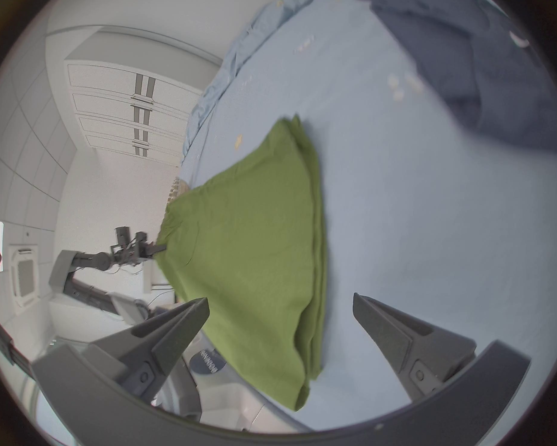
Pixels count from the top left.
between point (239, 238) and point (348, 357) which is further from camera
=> Point (239, 238).
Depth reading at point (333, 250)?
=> 12.0 cm.
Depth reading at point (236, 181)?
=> 23.3 cm.
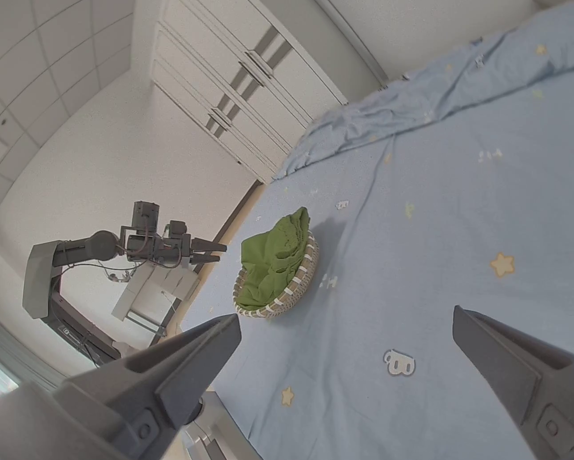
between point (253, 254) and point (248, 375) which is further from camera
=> Point (253, 254).
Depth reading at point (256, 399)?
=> 44.0 cm.
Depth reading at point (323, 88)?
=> 124.3 cm.
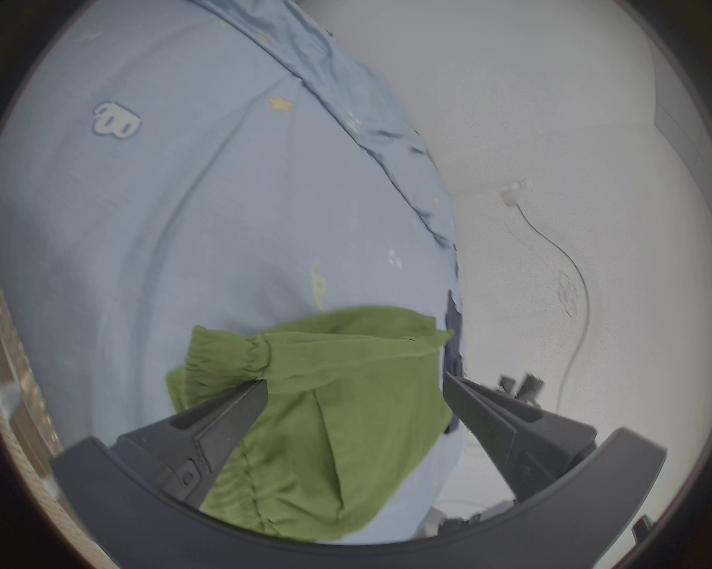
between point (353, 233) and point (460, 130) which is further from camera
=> Point (460, 130).
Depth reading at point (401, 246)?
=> 39.5 cm.
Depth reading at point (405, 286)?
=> 37.4 cm.
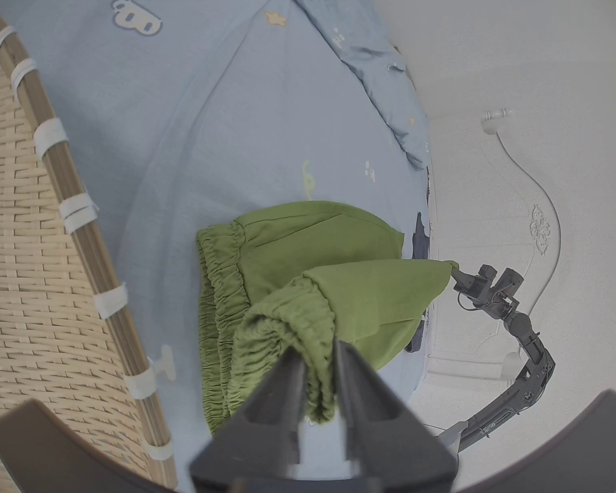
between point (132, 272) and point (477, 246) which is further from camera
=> Point (477, 246).
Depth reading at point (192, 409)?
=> 12.2 cm.
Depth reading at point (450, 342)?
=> 79.3 cm.
